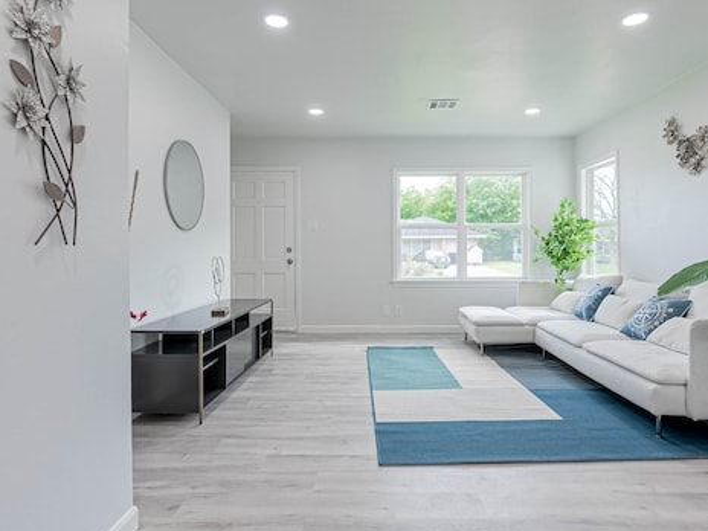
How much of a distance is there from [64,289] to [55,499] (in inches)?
24.6

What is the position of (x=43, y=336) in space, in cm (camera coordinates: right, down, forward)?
(-90, 20, 142)

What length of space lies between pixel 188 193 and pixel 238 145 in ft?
8.21

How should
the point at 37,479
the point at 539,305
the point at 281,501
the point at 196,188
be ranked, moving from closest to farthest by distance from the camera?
the point at 37,479
the point at 281,501
the point at 196,188
the point at 539,305

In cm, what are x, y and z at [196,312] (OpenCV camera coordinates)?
(-125, 37, 386)

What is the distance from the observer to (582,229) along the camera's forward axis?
547 centimetres

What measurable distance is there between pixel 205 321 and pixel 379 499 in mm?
1801

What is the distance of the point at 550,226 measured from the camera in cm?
624

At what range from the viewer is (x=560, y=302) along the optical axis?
5.23 m

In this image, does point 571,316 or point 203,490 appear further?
point 571,316

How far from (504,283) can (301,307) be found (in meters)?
2.67

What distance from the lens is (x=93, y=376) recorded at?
1661mm

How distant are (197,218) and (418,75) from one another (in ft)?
7.38

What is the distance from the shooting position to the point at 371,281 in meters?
6.30

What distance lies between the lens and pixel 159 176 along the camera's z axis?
3.53 meters

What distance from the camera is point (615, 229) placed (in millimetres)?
5297

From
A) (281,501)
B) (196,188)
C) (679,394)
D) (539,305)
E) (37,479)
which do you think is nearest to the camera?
(37,479)

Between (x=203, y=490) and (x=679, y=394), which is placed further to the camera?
(x=679, y=394)

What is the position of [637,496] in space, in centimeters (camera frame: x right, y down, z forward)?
(125, 102, 213)

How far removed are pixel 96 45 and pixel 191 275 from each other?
104 inches

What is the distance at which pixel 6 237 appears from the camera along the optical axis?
4.23 feet

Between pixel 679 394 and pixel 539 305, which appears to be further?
pixel 539 305

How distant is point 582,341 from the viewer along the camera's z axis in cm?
380
